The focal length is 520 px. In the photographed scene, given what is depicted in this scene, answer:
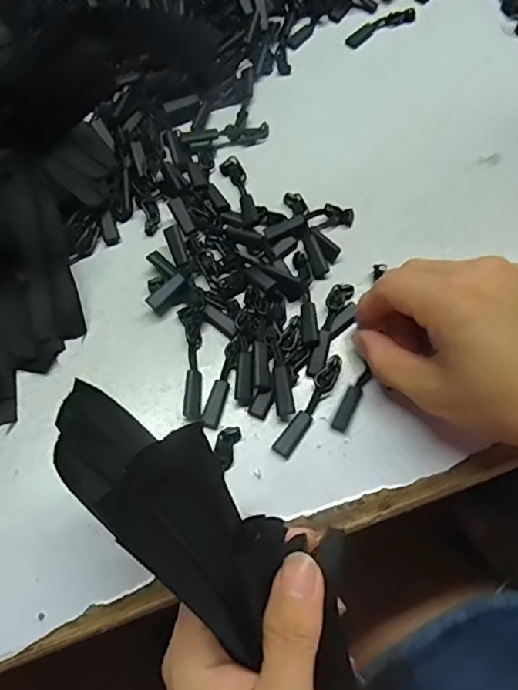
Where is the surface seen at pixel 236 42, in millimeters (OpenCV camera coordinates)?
(-16, -207, 356)

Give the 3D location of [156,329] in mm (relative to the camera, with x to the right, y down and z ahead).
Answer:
(-55, -8, 279)

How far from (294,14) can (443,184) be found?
0.17m

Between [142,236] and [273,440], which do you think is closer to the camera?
[273,440]

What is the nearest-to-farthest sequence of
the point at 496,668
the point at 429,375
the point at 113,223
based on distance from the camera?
1. the point at 429,375
2. the point at 113,223
3. the point at 496,668

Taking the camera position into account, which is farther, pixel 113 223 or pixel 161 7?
pixel 161 7

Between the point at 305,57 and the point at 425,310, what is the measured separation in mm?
241

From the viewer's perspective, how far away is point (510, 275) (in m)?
0.21

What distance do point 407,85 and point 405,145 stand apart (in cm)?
5.7

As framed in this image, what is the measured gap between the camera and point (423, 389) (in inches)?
8.79

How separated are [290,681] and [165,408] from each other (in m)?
0.13

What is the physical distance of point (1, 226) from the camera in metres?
0.27

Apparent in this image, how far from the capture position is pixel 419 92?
0.36 meters

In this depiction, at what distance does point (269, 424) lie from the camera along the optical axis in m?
0.26

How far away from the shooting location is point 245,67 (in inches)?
13.99

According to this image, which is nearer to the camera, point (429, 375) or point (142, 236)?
point (429, 375)

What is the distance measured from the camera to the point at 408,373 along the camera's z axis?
0.23m

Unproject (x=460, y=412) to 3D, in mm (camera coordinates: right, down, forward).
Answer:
(84, 28, 217)

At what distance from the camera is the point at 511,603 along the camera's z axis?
368 millimetres

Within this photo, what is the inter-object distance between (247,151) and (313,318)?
130mm

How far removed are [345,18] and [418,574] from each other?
511mm

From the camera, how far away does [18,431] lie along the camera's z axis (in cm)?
25.7

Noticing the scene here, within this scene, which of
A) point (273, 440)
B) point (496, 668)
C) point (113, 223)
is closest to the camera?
point (273, 440)
